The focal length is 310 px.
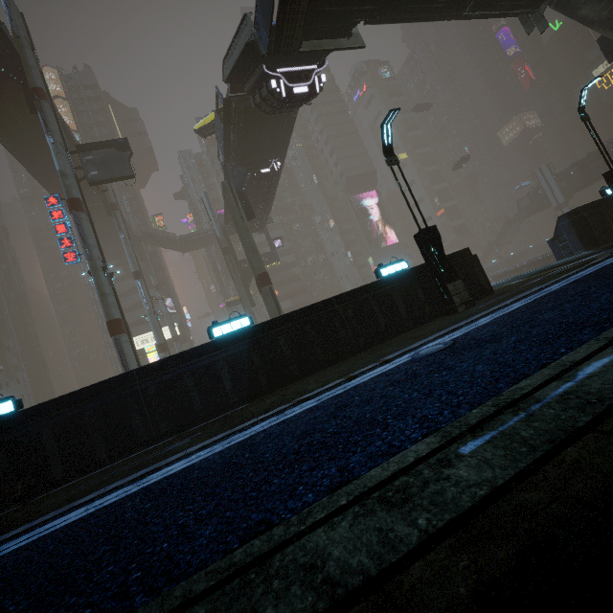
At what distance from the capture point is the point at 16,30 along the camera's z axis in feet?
73.2

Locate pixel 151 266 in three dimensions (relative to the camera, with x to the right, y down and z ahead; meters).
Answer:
(-25.83, -6.64, 51.19)

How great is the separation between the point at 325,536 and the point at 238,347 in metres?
7.42

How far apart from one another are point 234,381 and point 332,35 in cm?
1669

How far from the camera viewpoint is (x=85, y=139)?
62531 mm

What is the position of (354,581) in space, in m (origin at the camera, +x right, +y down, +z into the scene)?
(0.19, 1.11, 1.23)

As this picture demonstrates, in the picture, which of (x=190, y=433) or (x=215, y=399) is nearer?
(x=190, y=433)

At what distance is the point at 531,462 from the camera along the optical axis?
1515mm

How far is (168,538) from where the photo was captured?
2.22 metres

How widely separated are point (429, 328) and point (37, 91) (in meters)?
30.8

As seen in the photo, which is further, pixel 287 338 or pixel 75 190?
pixel 75 190

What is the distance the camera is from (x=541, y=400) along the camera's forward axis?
6.60 ft

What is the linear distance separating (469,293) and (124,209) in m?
64.8

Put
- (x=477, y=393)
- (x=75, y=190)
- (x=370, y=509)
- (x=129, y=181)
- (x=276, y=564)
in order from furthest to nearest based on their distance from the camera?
(x=129, y=181)
(x=75, y=190)
(x=477, y=393)
(x=370, y=509)
(x=276, y=564)

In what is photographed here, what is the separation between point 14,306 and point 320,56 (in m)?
73.5

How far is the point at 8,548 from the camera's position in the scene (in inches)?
145

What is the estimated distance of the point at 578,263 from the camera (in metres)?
9.95

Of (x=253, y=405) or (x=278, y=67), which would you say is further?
(x=278, y=67)

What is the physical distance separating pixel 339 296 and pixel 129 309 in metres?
59.5

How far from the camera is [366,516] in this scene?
5.11 ft

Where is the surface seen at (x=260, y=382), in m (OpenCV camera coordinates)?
(-1.30, 2.14, 8.60)

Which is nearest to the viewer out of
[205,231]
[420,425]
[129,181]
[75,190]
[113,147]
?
[420,425]

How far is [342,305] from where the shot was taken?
9.73 m
